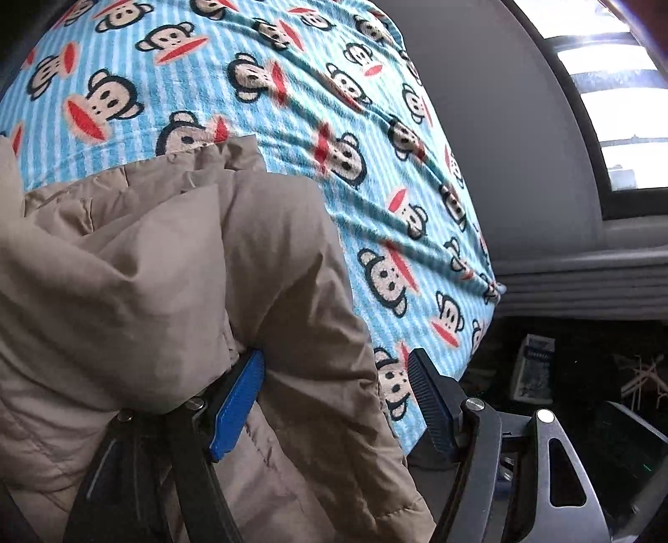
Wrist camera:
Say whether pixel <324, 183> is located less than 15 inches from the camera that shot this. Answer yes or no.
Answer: yes
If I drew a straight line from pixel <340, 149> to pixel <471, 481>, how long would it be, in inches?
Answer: around 10.4 inches
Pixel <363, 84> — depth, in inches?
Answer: around 10.1 inches
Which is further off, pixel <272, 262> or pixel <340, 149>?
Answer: pixel <340, 149>
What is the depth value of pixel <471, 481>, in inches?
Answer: around 1.6 inches
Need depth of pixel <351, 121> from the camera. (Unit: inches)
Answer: around 9.5 inches
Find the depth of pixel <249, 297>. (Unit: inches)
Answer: around 4.4 inches
